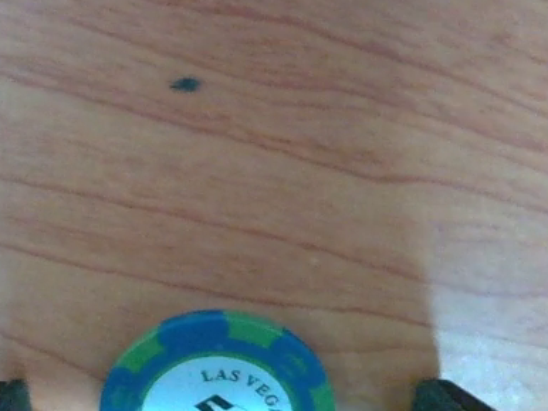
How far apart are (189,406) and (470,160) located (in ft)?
0.186

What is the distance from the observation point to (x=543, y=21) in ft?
0.251

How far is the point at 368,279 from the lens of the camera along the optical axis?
0.281 ft

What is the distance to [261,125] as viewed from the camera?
0.254 ft

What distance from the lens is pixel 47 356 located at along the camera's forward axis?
0.280 ft

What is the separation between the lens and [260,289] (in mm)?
85

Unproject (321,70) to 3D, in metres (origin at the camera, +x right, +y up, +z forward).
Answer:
(0.006, 0.018, 0.076)

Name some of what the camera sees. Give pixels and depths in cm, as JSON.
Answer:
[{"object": "wooden desk", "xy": [196, 43], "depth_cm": 7.4}]

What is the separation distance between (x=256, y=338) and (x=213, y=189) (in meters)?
0.024

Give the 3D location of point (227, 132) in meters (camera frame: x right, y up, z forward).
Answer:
(-0.007, 0.010, 0.077)

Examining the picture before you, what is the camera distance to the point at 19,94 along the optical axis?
73mm

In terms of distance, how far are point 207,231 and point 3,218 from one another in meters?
0.030

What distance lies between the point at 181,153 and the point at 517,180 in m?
0.048

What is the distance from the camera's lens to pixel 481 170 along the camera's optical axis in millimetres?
82

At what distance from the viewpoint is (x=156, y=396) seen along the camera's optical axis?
3.41 inches
